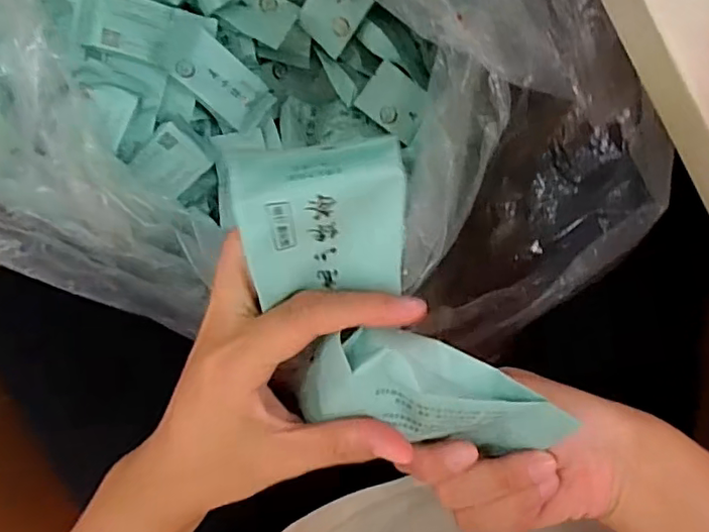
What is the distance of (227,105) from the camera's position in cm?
60.8

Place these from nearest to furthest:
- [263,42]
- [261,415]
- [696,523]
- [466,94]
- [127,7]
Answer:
[261,415] < [696,523] < [466,94] < [127,7] < [263,42]

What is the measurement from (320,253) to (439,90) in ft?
1.136

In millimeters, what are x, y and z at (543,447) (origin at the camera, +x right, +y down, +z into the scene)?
(85, 82, 257)

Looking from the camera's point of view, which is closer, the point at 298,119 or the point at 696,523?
the point at 696,523

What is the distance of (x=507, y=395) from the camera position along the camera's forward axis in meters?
0.235

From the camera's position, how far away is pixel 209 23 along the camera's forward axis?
0.590m

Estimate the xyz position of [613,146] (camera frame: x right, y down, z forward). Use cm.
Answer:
(22.9, -10.5, 50.2)

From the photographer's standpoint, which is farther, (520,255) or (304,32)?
(304,32)

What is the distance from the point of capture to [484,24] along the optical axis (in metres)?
0.435

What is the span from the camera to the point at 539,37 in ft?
1.397

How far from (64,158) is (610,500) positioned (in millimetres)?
519

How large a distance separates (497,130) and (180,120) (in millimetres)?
312

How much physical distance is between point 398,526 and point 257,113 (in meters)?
0.430

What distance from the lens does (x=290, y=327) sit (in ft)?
0.733

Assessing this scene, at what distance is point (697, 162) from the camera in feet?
0.973

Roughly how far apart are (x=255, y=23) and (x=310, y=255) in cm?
48.3

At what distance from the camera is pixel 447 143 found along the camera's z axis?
489 millimetres

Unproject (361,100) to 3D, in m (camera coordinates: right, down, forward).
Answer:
(0.008, -0.167, 0.599)

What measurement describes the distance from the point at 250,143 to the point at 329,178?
1.516 ft

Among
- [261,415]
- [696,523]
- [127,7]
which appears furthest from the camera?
[127,7]

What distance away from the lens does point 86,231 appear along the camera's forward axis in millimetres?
528

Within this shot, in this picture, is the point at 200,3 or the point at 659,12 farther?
the point at 200,3
